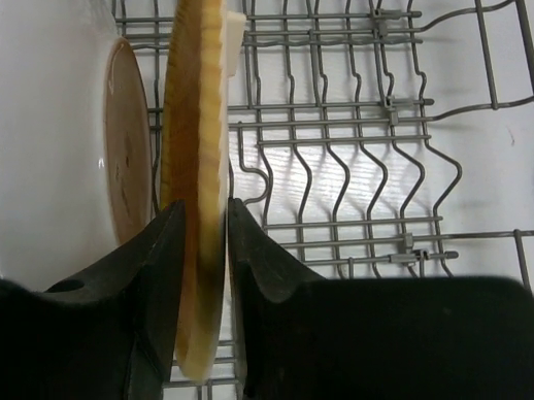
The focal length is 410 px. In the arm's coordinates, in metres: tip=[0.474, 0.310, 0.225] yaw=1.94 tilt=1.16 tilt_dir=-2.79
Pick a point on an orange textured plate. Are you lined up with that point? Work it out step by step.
Orange textured plate: pixel (199, 29)
Where the gripper would land if lowered straight down: (206, 208)
Offset right in the picture ≈ -0.002 m
Offset up in the picture ≈ 0.063 m
Picture right, in the arm's axes = (cos(yaw), sin(yaw)) = (cos(1.94), sin(1.94)) = (-0.361, 0.933)
Picture up, in the arm's axes = (-sin(yaw), cos(yaw)) = (-0.933, -0.361)
Move = offset right × picture right + offset up × picture up = -0.002 × (-0.361, 0.933) + 0.063 × (-0.933, -0.361) = (-0.058, -0.025) m
Goal = tip + move = (0.474, 0.310) + (-0.058, -0.025) = (0.416, 0.285) m
Length of the move = √((-0.058)² + (-0.025)²) = 0.063 m
Lined up (within 0.02 m)? 0.063 ≥ 0.02, so no
